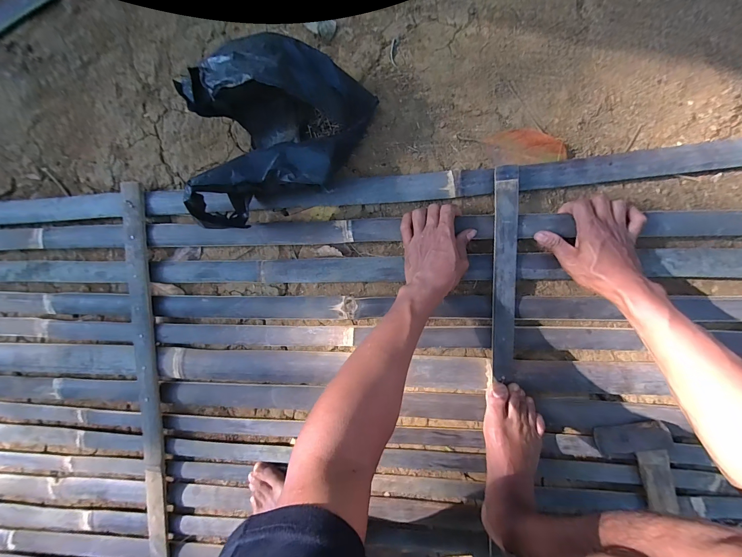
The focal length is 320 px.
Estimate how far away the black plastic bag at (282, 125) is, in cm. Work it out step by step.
Edge pixels: (185, 102), (379, 102)
Physical size ≈ 25.9 cm
Apparent size = 379 − 185 = 194 px
Depth = focal length × physical size ÷ apparent size = 320 × 25.9 ÷ 194 = 42.7 cm
